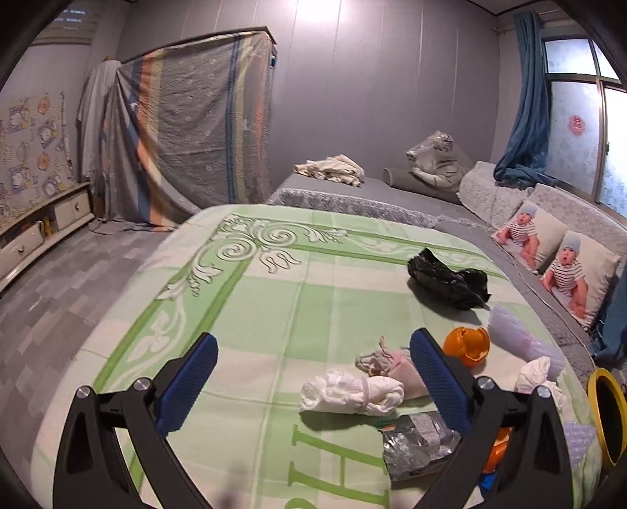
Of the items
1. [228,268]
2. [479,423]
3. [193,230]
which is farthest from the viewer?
[193,230]

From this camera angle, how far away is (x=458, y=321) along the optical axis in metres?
0.291

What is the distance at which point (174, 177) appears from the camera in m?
1.615

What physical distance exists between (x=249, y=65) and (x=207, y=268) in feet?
5.599

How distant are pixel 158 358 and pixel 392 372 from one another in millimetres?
221

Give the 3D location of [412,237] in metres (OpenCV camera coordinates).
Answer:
(0.221, -0.066, 0.509)

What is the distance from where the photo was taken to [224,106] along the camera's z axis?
53.92 inches

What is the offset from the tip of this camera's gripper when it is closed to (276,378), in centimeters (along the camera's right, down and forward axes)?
(-3.4, 6.7, 7.1)

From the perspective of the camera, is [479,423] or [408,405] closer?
[479,423]

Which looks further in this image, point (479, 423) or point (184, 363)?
point (184, 363)

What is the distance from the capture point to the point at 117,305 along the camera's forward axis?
0.782 feet

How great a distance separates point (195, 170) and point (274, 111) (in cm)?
89.1

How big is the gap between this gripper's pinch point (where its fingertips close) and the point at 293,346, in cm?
11.7

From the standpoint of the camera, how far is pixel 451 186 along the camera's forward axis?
1812 millimetres

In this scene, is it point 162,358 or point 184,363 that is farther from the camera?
point 162,358

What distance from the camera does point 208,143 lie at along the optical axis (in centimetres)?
150.6

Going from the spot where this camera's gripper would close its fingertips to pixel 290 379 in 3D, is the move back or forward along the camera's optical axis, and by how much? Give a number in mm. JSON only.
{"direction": "forward", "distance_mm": 71}

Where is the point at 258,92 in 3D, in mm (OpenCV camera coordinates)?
(-398, -1246, 1365)

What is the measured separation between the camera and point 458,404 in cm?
6.1

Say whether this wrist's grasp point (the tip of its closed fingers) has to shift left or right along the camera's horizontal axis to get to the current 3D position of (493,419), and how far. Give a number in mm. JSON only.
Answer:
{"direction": "right", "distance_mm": 53}

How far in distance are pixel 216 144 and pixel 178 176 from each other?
1.381 ft

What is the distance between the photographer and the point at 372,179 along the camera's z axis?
2.063 meters

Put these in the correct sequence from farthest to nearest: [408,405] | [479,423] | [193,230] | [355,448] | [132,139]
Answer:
1. [132,139]
2. [193,230]
3. [408,405]
4. [355,448]
5. [479,423]

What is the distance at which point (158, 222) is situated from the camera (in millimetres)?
1767

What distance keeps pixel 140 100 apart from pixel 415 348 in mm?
2380

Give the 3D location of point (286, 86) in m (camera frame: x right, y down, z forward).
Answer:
(-0.240, -1.604, 1.698)

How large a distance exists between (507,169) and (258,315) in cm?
195.1
